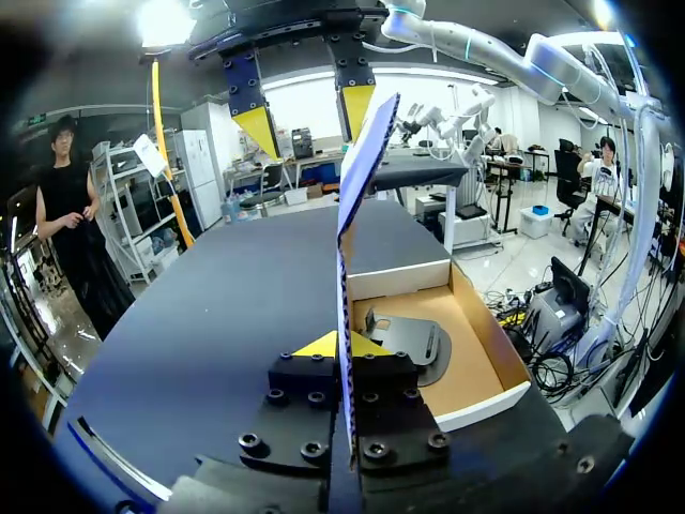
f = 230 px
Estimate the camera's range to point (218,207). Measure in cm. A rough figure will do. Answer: 397 cm
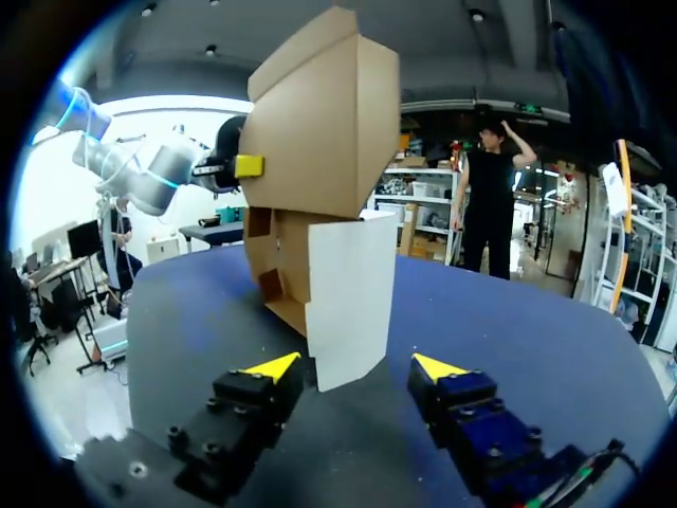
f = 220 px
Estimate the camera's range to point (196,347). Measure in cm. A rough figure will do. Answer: 19 cm
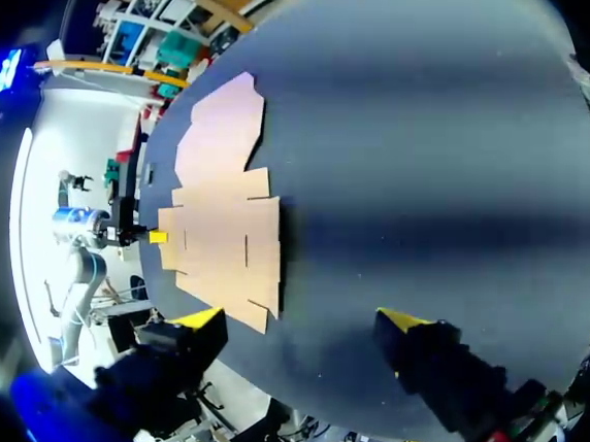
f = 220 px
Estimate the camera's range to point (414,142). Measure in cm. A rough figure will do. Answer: 16 cm
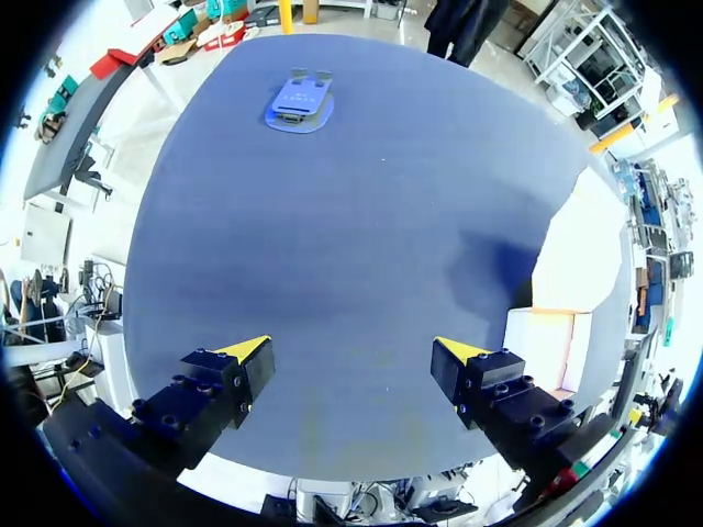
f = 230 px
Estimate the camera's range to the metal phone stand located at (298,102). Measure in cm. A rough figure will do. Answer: 23 cm
